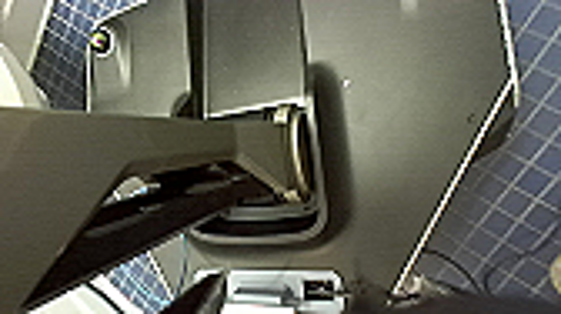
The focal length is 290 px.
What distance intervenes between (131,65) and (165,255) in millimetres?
338

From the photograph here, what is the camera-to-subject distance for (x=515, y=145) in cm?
58.3

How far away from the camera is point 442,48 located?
0.36 metres

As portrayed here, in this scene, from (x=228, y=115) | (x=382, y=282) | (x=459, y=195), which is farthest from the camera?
(x=459, y=195)

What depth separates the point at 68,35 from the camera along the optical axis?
0.94 metres

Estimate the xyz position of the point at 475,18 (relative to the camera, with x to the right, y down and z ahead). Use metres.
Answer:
(0.247, -0.172, 0.352)

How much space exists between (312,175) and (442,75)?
0.20 metres

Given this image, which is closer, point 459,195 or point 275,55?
point 275,55

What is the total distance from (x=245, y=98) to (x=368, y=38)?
0.20 metres

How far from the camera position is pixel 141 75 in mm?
512

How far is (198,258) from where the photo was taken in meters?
0.46

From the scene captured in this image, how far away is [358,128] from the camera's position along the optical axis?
38.4 centimetres

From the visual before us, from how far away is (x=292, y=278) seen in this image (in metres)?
0.40

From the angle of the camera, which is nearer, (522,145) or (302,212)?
(302,212)

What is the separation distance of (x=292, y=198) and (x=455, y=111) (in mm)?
223

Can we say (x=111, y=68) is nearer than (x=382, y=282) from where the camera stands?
No

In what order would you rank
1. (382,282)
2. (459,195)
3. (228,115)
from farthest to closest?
(459,195), (228,115), (382,282)

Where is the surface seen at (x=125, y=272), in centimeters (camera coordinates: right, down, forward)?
(-49.3, 37.7, 97.2)

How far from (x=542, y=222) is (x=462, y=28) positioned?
482 millimetres

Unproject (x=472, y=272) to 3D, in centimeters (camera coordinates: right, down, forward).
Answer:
(44.0, 24.8, 63.8)

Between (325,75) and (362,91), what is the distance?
56 mm

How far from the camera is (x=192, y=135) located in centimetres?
21.3

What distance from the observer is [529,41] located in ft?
1.81
